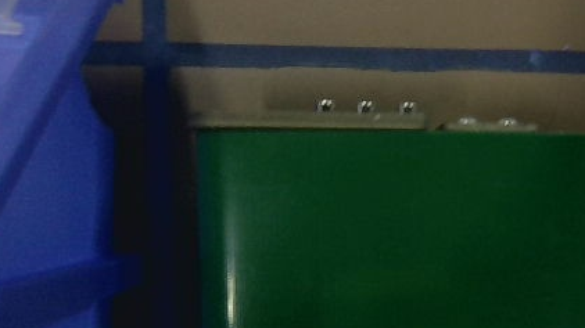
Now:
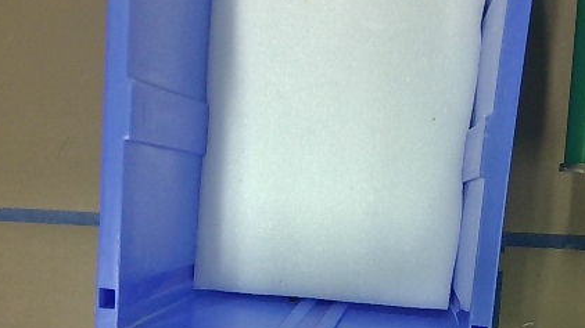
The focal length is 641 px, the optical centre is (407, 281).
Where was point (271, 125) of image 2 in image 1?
out of view
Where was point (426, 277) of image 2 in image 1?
out of view
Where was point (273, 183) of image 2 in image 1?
out of view
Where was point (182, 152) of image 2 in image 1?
out of view
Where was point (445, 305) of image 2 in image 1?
out of view
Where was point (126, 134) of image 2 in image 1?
out of view
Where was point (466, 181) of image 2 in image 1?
out of view
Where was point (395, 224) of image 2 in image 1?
out of view
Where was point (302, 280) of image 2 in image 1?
out of view
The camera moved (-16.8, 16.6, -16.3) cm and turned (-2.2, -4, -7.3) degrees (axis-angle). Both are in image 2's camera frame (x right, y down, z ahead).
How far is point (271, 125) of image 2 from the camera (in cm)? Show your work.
Same point in image 1: out of view, so can't triangulate
Depth: about 41.3 cm
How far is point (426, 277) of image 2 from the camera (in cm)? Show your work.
Same point in image 1: out of view, so can't triangulate
Depth: about 42.7 cm
